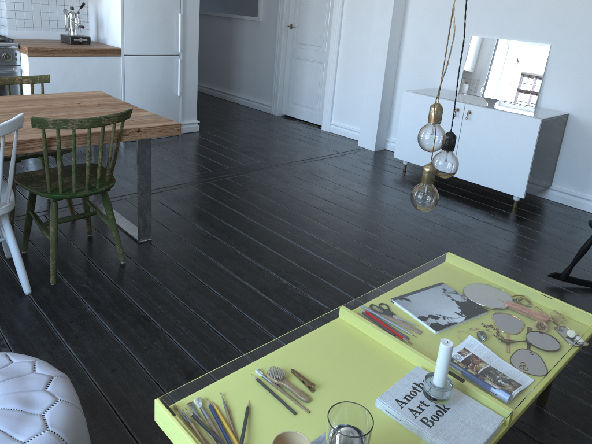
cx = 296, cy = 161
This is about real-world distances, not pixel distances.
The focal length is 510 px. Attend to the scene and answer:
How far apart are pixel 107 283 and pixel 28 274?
40 centimetres

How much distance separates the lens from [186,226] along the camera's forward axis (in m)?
3.17

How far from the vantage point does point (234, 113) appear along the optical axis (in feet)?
21.4

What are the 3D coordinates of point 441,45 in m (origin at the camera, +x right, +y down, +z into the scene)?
(1.36, -1.08, 4.76)

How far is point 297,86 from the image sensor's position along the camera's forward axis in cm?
632

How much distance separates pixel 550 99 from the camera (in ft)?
13.6

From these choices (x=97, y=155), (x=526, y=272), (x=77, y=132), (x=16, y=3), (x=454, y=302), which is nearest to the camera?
(x=77, y=132)

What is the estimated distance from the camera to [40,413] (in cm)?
125

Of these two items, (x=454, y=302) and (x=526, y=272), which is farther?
(x=454, y=302)

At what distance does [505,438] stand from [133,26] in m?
4.19

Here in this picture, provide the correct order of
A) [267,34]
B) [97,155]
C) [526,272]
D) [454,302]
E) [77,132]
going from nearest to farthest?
[77,132], [526,272], [97,155], [267,34], [454,302]

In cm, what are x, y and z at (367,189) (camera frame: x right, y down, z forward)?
(58, 23, 411)

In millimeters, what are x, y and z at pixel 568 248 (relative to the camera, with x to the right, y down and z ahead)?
(1776, 568, 3325)

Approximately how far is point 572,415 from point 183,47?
438 cm

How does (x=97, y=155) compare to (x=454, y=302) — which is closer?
(x=97, y=155)

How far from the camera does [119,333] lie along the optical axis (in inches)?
83.7

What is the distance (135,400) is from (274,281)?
3.19 ft

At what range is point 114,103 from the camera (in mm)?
3081

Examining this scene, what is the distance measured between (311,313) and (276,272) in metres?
0.40

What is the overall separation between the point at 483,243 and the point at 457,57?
6.70 feet

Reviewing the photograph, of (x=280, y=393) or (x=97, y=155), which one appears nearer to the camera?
(x=97, y=155)

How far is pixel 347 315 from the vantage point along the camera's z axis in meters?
8.87

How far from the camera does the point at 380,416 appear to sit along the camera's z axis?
30.7 feet
